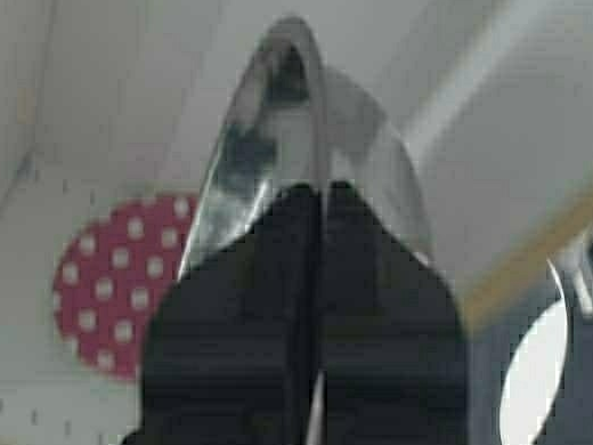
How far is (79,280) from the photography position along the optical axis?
0.710 meters

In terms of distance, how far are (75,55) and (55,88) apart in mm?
51

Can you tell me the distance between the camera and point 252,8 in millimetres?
575

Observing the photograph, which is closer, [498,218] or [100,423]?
[498,218]

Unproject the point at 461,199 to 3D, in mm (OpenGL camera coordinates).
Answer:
(73, 10, -322)

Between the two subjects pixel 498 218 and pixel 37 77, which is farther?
pixel 37 77

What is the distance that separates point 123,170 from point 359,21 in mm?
319

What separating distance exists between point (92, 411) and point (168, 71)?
31.2 centimetres

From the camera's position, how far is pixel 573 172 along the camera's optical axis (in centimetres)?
24.1

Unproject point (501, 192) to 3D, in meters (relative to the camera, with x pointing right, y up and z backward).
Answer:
(0.081, 0.012, -0.288)

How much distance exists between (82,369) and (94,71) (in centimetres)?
27.2

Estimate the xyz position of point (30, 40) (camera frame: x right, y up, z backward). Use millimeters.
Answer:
(-209, 143, -581)

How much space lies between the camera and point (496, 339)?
0.668 metres

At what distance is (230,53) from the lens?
0.617 meters

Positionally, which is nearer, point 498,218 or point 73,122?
point 498,218

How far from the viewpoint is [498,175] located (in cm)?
29.5

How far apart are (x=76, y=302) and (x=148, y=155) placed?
159mm

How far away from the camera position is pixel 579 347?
61.2 centimetres

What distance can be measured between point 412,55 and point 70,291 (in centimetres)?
40.1

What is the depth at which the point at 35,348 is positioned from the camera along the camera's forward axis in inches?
26.67

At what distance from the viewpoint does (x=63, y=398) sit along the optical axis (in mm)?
664
